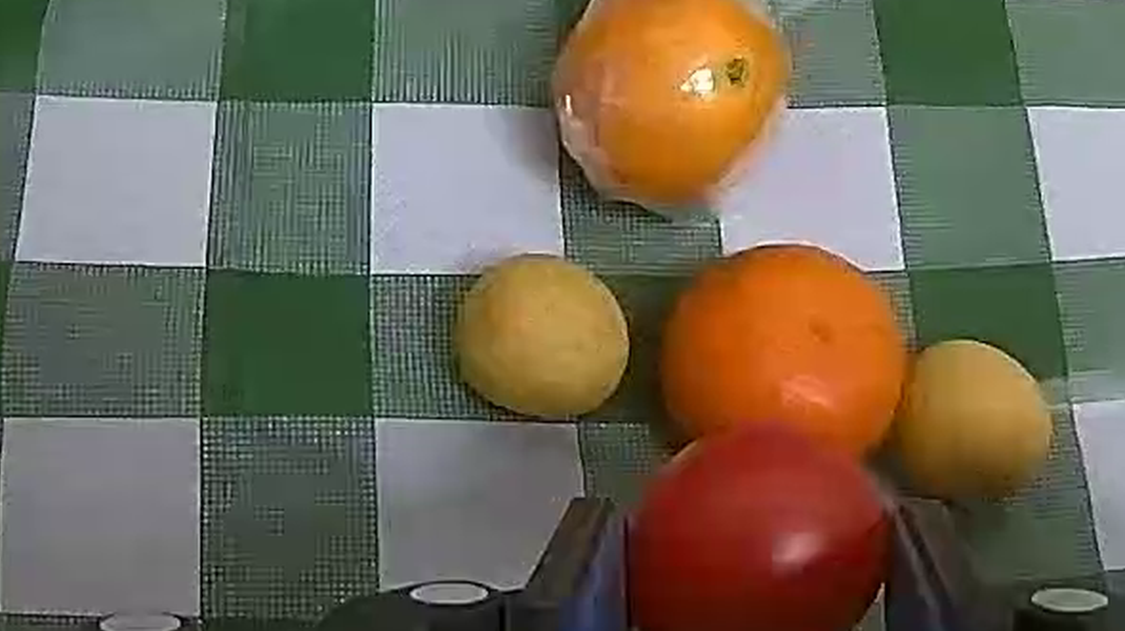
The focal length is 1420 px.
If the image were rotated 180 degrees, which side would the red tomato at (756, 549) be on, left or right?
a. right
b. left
b
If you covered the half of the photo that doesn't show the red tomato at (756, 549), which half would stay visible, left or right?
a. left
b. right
b
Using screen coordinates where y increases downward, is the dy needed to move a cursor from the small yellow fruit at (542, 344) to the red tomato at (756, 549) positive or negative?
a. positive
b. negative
a
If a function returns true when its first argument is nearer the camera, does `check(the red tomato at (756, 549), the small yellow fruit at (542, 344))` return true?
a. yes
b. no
a
